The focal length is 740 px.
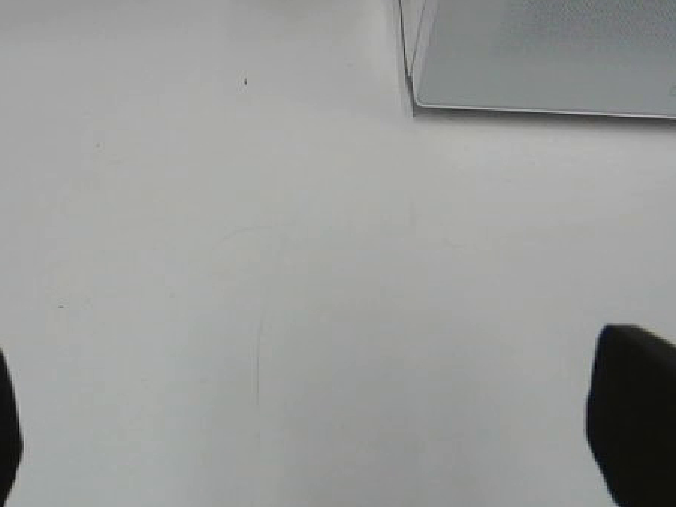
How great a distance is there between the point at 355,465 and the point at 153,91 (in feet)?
1.07

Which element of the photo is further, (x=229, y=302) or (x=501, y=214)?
(x=501, y=214)

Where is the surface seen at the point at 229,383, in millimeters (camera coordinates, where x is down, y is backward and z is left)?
(73, -409, 61)

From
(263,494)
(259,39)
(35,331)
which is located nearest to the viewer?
(263,494)

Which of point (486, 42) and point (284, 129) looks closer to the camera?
point (486, 42)

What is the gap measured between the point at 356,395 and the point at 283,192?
6.27 inches

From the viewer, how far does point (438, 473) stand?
387mm

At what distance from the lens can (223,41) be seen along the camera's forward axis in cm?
60.3

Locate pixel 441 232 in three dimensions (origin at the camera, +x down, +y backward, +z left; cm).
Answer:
(-1.4, -49.1, -6.9)

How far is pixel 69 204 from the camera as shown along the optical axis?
482 millimetres

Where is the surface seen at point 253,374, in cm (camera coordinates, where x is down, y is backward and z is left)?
(6.8, -41.4, 4.8)

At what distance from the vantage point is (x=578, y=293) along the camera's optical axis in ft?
1.53

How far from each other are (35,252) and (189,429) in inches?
6.27

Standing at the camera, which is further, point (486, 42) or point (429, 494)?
point (486, 42)

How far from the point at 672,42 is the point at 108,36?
41.8cm

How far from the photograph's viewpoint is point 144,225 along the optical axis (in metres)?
0.48

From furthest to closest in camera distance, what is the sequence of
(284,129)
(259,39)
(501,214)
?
(259,39) → (284,129) → (501,214)

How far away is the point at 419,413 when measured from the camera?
0.41 meters

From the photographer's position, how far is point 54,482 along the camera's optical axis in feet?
1.21

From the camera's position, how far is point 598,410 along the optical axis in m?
0.12

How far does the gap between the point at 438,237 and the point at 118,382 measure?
0.22m

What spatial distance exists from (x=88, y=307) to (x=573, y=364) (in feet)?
0.94

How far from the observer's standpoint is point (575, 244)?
0.49 metres
